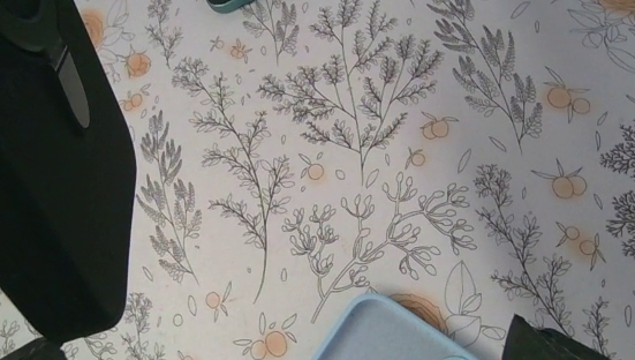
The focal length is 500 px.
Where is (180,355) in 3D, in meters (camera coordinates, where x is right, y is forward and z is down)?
(-0.074, 0.261, 0.095)

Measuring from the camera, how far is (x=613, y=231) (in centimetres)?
23.7

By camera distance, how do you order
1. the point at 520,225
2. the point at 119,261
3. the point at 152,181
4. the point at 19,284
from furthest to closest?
the point at 152,181 → the point at 520,225 → the point at 119,261 → the point at 19,284

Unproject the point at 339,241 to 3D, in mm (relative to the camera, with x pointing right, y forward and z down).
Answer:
(11, 261, 32)

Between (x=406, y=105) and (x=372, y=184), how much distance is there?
1.88 inches

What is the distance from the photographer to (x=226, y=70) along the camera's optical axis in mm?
305

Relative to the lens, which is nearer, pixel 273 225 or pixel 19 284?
pixel 19 284

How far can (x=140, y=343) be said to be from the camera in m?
0.267

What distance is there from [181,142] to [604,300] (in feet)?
0.775

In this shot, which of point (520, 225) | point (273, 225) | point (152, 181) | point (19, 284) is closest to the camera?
point (19, 284)

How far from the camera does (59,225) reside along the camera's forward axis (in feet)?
0.247

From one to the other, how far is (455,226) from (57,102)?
0.670 feet

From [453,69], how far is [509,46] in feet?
0.103

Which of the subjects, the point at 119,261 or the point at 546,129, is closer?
the point at 119,261

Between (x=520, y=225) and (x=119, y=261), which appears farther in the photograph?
(x=520, y=225)

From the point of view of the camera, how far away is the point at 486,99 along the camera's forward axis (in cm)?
26.7

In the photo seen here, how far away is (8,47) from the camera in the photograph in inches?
2.89

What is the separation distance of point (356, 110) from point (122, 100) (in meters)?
0.153

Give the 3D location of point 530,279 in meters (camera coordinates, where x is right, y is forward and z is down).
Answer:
(0.100, 0.238, 0.047)

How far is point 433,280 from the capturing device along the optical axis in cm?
24.6

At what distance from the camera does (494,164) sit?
256 mm

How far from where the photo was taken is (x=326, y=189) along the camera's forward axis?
0.888 ft

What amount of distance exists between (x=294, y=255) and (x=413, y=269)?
0.203 feet
